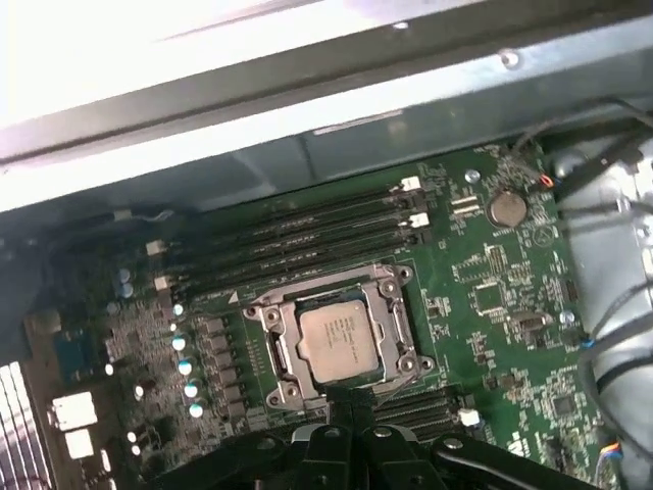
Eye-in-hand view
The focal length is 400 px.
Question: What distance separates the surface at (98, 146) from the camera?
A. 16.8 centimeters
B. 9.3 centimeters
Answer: B.

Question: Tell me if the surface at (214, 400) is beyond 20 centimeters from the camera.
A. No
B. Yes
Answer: B.

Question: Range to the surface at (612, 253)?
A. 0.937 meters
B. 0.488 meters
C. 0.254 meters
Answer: C.

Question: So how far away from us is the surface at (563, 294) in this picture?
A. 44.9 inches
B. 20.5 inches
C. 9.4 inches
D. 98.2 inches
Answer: C.

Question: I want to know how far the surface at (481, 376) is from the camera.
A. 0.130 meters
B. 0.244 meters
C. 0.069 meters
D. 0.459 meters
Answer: B.

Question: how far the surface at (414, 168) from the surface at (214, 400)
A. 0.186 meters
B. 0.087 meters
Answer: A.

